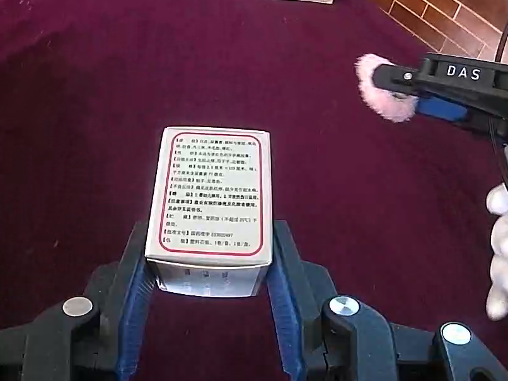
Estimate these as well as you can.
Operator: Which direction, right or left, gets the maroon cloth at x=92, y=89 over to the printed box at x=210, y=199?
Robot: right
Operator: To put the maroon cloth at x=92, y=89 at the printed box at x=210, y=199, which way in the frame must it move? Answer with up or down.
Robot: down
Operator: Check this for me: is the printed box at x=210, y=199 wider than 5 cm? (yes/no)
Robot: no
